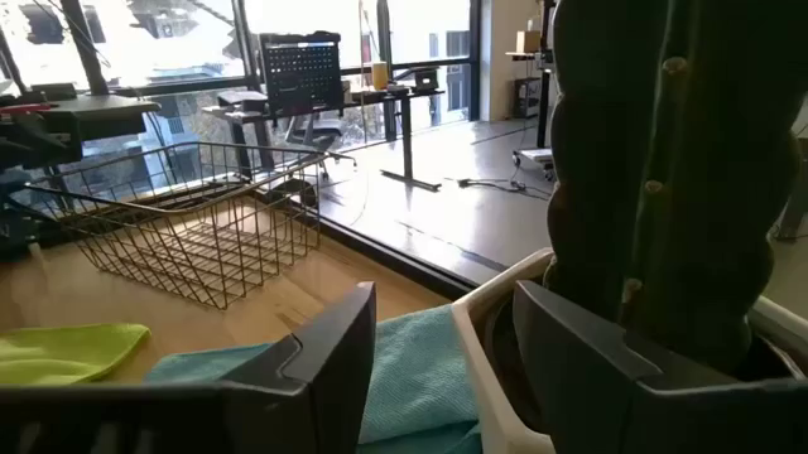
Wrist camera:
The lime green towel at x=68, y=355 is located 16.5 in from the end effector's fingertips.
Only counting the approach direction, the blue towel at x=419, y=421 is forward of the fingertip plane by 4.3 in.
Seen from the wrist camera, the blue towel at x=419, y=421 sits off the gripper axis vertically, at 6.1 in down.
